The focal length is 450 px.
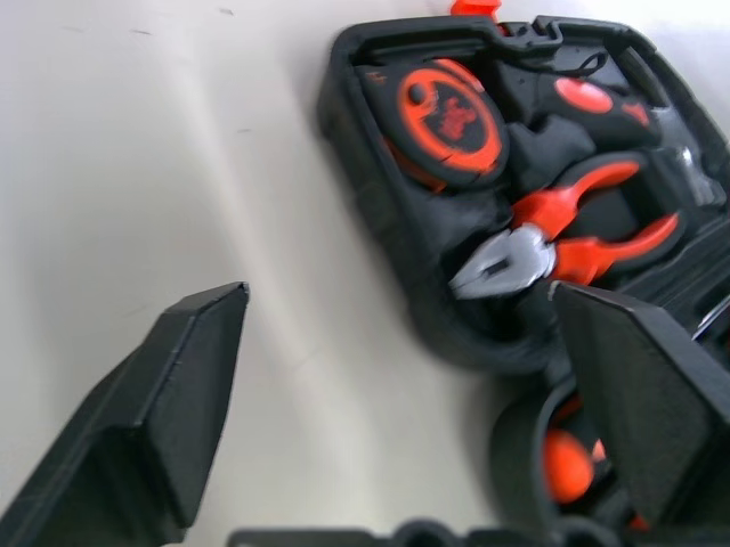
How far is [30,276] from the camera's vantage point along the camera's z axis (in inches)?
4.73

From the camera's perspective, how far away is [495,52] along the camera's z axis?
202 mm

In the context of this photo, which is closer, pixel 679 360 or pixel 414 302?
pixel 679 360

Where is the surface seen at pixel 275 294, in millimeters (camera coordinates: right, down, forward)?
(-28, 6, 145)

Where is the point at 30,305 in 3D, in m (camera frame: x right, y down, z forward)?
(-0.088, 0.008, 0.118)

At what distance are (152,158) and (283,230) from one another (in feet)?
0.16

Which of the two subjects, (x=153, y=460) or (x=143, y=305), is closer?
(x=153, y=460)

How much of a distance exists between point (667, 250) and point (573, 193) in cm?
5.5

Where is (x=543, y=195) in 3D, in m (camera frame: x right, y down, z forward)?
(0.070, -0.032, 0.176)

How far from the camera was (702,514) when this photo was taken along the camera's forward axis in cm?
6.2

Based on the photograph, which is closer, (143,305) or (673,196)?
(143,305)

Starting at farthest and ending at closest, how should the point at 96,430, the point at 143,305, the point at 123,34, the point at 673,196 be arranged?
the point at 673,196, the point at 123,34, the point at 143,305, the point at 96,430

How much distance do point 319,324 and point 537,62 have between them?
0.545 ft

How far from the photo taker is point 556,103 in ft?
0.67

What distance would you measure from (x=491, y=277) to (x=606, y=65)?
177mm

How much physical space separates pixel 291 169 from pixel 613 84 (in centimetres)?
19.2

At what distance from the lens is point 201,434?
0.07 metres

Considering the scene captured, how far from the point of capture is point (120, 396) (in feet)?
0.20

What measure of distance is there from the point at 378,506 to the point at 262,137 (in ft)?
0.43

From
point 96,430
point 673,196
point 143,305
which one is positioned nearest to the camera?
point 96,430

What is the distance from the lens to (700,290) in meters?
0.20

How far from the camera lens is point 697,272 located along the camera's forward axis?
0.674 ft

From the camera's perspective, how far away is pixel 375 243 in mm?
168
